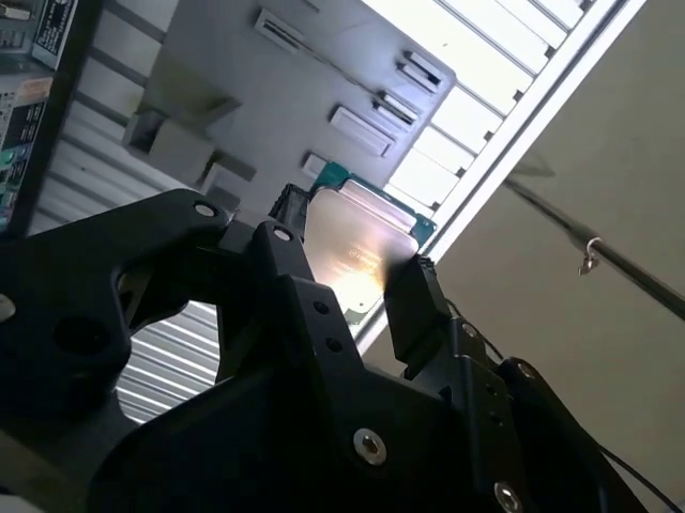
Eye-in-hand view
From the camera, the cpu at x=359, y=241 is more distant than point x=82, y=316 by 80 millimetres.
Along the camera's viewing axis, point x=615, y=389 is 1638 millimetres out.
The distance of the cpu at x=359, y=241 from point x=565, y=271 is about 1445 millimetres.
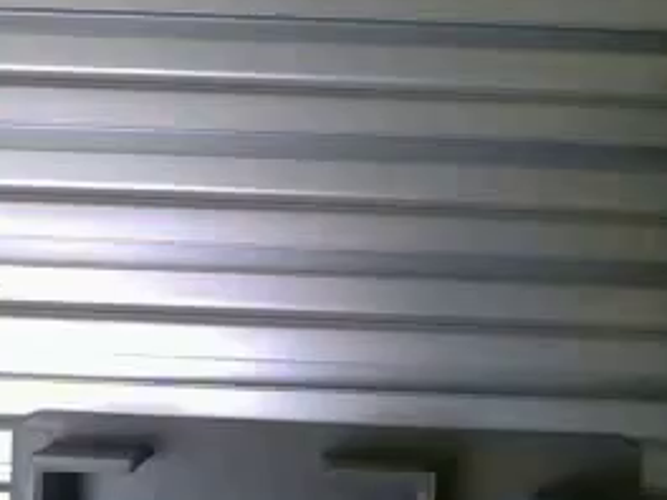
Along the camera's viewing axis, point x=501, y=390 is 350 millimetres out.
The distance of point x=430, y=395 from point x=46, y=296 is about 138 millimetres.
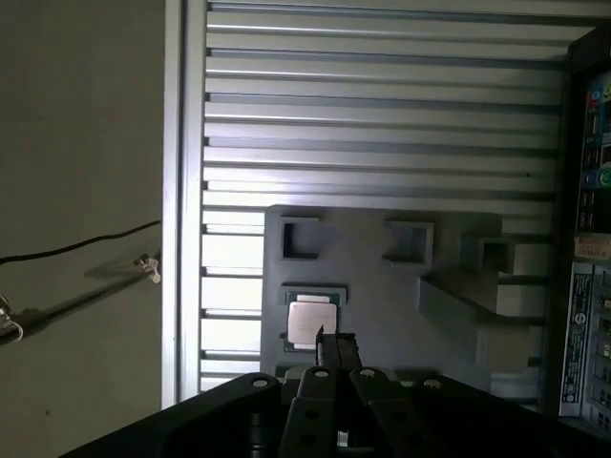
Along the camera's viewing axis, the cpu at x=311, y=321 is 331 millimetres out.
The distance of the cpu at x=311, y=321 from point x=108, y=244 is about 1033 millimetres.
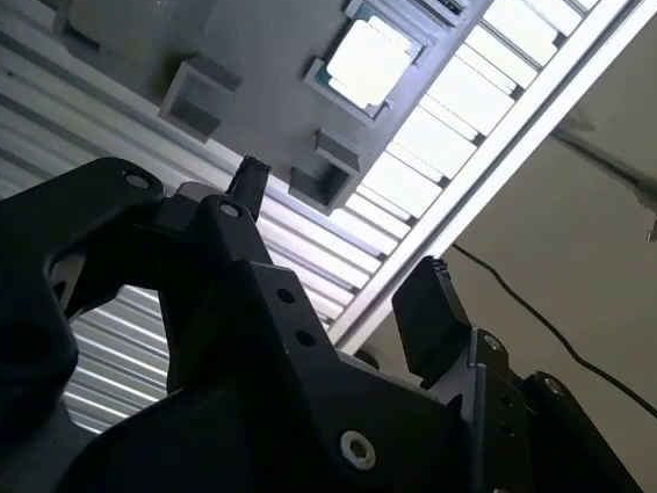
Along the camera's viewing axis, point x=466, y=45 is 300 millimetres out.
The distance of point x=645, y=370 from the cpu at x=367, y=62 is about 1735 millimetres.
